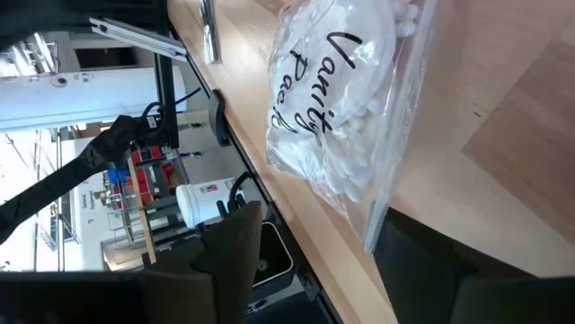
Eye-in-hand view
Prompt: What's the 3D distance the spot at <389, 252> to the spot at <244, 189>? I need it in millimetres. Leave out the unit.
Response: 199

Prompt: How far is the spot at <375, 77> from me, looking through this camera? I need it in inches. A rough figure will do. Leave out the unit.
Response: 4

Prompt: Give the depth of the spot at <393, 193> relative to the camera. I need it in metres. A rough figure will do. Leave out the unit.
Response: 0.12

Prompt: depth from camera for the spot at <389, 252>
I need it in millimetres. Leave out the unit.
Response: 86

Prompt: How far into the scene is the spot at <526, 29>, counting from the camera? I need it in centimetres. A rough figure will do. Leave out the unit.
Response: 7

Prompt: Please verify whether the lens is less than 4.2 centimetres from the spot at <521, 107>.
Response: No.

